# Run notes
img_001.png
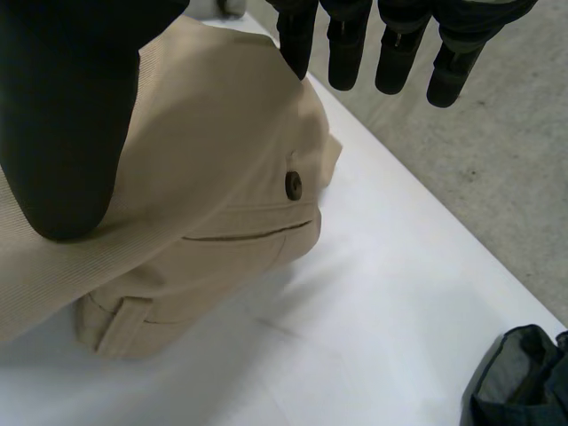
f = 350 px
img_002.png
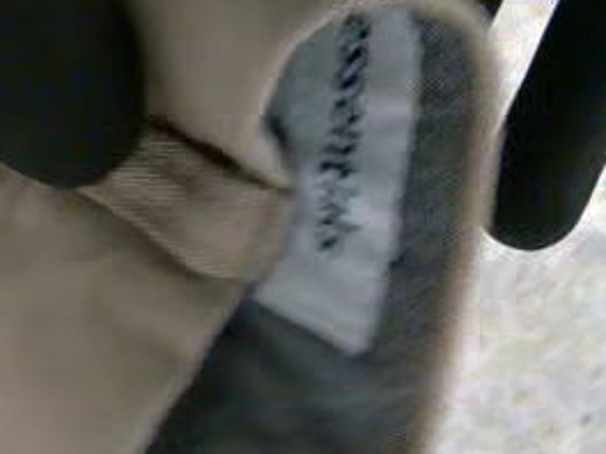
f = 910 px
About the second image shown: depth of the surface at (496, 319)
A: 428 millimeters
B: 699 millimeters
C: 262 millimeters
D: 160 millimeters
B
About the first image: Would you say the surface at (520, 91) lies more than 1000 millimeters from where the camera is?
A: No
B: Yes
A
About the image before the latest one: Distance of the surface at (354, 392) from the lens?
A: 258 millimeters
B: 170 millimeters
A
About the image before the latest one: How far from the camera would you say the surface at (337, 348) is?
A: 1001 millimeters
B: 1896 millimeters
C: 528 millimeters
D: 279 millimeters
D
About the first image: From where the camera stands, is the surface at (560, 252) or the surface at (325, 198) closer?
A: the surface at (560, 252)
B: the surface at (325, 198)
B
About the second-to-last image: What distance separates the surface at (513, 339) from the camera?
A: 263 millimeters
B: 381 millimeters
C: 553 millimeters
B
